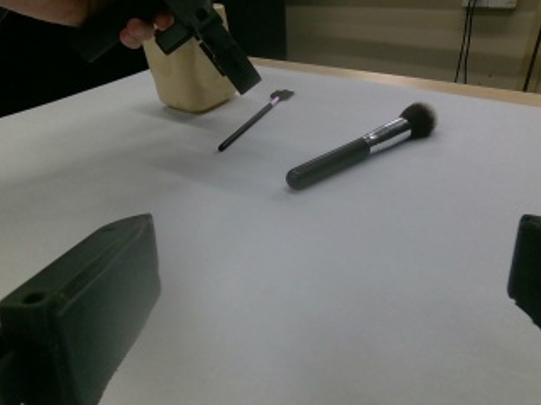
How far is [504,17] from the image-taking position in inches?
46.61

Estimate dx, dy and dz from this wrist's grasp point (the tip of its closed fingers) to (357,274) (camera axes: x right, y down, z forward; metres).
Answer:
(0.034, 0.034, 0.103)

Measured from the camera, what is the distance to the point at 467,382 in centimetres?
15.5

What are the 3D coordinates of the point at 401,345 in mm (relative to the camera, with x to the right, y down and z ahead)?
(64, 70, 174)

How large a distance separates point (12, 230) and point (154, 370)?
19.0cm

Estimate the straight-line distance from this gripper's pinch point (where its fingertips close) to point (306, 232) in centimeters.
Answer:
14.0

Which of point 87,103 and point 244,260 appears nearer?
point 244,260

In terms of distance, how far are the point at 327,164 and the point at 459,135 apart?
141 mm

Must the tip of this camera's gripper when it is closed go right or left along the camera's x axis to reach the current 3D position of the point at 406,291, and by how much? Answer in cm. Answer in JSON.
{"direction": "right", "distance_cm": 5.8}

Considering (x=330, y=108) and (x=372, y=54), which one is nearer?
(x=330, y=108)

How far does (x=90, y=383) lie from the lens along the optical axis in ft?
0.215

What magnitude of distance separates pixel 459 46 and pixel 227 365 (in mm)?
1496

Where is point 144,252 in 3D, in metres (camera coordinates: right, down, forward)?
(-0.027, 0.011, 0.083)

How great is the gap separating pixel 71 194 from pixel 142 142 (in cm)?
9.9

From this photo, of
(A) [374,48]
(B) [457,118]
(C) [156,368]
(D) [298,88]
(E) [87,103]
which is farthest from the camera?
(A) [374,48]

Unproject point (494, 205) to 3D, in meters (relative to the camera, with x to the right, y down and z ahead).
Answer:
(0.159, 0.002, 0.248)

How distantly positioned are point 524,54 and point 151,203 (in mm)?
1427

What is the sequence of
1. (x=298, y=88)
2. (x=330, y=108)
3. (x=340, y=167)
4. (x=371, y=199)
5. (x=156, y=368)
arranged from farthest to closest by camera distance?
(x=298, y=88) > (x=330, y=108) > (x=340, y=167) > (x=371, y=199) > (x=156, y=368)

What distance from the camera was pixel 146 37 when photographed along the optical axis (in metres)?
0.316

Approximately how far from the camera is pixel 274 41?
4.606ft

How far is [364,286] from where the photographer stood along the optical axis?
207mm

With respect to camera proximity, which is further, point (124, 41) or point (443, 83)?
point (443, 83)

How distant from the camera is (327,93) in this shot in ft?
1.510

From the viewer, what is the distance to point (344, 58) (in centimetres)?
163.1

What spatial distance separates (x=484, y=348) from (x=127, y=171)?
314 mm

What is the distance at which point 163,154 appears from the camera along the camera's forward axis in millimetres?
371

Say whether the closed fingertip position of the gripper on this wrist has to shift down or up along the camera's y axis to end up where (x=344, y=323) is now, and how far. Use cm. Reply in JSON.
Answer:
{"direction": "down", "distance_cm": 5.5}
